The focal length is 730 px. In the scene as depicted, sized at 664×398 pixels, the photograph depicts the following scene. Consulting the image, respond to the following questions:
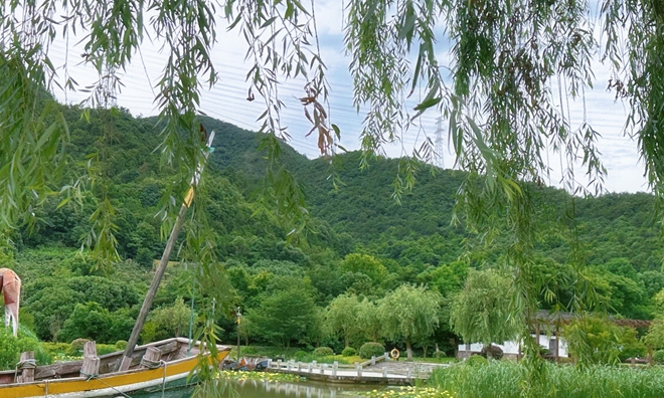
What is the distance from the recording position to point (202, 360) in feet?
5.71

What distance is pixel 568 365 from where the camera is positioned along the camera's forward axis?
13.3 metres

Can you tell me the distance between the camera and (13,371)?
322 inches

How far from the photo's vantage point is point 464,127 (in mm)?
1043

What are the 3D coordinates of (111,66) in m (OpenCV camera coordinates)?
(-0.54, -0.32, 1.81)

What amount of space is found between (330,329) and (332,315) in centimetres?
67

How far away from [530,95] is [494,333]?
5326 mm

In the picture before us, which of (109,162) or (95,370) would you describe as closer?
(109,162)

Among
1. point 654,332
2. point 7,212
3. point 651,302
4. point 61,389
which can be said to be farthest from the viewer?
point 651,302

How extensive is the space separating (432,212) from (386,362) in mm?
20122

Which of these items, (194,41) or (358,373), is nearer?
(194,41)

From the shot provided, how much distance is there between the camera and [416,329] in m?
27.1

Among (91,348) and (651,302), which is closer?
(91,348)

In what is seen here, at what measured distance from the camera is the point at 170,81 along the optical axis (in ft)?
5.51

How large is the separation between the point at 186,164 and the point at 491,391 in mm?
10800

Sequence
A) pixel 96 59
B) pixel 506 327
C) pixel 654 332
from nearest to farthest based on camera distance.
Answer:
pixel 96 59 < pixel 506 327 < pixel 654 332

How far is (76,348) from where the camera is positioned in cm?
2164

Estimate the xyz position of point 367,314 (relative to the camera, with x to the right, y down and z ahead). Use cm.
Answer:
(139, 451, 2819)

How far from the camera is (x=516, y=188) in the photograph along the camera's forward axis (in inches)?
49.5

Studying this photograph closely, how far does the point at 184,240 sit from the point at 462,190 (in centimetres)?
129

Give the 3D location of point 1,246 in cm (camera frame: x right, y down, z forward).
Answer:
(-98, 14, 215)

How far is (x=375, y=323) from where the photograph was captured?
2851 centimetres

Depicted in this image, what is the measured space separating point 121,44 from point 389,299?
26600 mm
